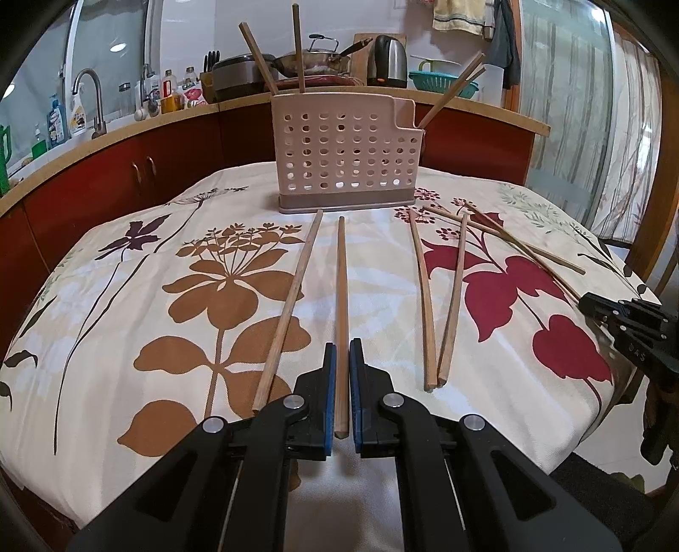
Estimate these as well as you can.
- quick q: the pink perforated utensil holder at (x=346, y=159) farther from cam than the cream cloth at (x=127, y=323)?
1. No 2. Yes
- 2. Yes
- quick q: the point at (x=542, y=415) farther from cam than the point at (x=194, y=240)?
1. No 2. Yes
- 1. No
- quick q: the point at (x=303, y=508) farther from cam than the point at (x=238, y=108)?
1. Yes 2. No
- 2. No
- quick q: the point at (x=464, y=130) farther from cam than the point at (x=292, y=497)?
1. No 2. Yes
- 2. Yes
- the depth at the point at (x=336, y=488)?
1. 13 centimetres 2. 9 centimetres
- 2. 9 centimetres
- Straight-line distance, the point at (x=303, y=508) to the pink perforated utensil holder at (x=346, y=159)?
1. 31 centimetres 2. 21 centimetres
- 1. 31 centimetres
